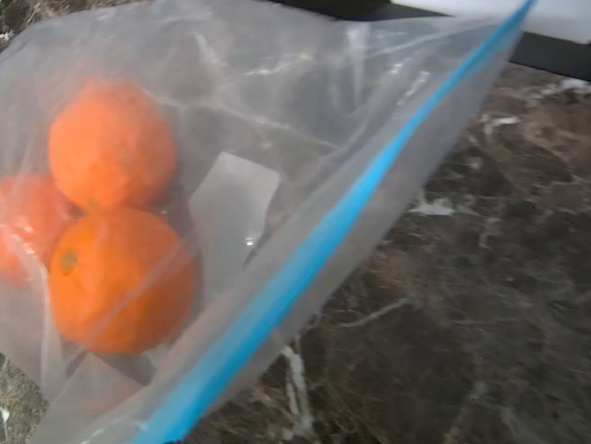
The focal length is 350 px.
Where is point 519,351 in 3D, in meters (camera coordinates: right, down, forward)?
(0.098, 0.055, 0.174)

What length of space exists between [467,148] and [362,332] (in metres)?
0.11

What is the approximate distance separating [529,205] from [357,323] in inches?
3.84

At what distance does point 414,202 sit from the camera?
206 mm

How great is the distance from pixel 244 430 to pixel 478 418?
0.11 metres

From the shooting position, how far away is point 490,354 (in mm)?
175

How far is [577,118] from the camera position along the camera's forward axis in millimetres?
207

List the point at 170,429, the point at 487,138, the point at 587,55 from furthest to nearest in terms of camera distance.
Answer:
1. the point at 587,55
2. the point at 487,138
3. the point at 170,429

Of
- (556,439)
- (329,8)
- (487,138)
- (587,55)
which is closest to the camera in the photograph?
(556,439)

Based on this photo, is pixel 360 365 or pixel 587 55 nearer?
pixel 360 365

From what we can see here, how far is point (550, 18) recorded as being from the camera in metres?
0.24

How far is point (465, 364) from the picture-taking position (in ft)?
0.57

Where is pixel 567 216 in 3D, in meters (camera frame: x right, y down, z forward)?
(0.123, -0.001, 0.191)

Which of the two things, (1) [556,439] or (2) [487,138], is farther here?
(2) [487,138]

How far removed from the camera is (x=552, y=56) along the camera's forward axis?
23.3 centimetres

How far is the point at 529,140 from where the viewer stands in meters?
0.21

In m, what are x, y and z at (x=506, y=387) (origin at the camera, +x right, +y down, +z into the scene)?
(0.091, 0.069, 0.169)

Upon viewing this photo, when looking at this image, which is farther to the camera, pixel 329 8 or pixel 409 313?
pixel 329 8

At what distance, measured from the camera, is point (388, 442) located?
0.17 meters

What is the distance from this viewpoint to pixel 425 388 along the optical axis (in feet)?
0.57

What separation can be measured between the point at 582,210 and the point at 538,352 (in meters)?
0.07

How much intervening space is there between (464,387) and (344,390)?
2.08 inches

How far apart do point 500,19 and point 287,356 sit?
0.752ft
